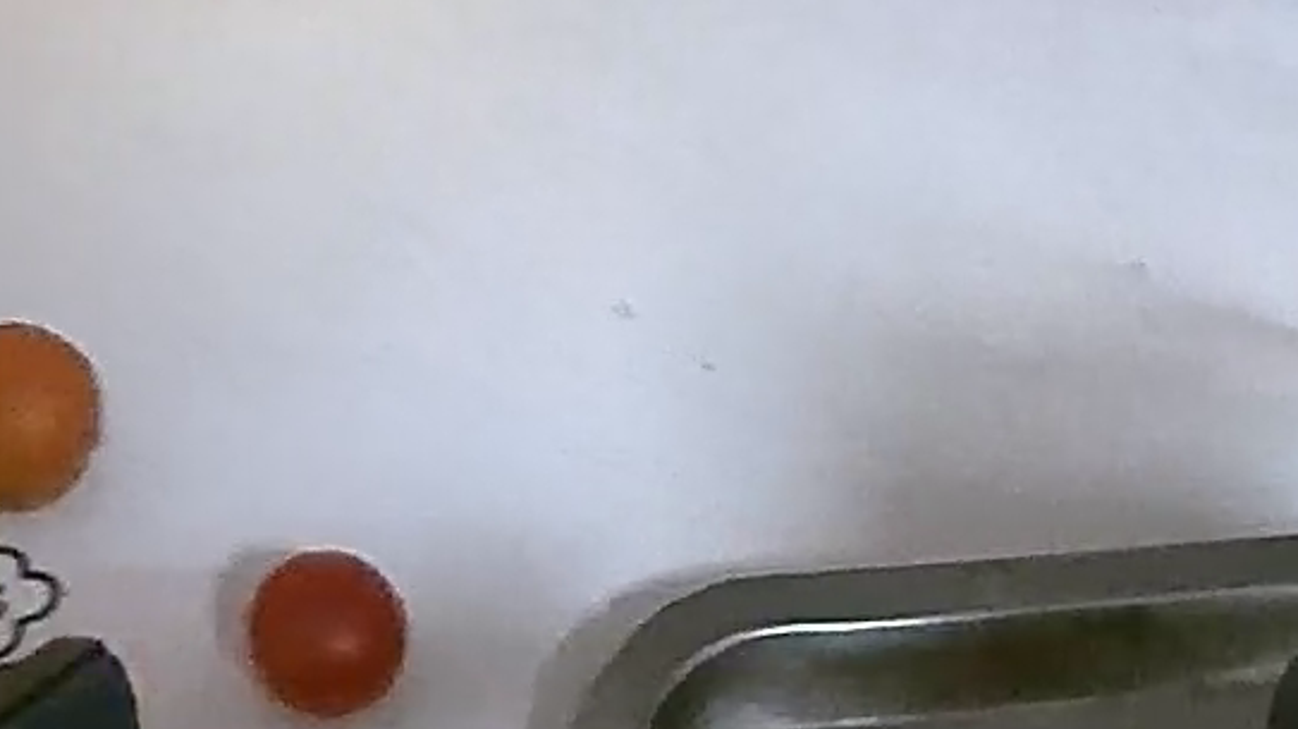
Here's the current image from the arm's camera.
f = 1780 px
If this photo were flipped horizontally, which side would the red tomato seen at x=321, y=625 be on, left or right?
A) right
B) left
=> A) right
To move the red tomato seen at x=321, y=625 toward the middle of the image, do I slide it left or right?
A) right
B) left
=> A) right
